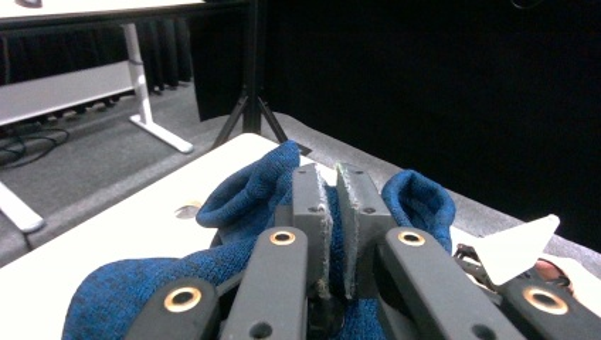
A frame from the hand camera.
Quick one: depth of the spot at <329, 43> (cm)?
116.8
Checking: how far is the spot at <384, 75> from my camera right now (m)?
1.063
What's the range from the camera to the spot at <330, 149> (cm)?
181.1
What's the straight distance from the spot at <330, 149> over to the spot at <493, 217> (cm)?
90.0
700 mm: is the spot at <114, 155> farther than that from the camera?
yes
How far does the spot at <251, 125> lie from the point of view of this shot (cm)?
170.1
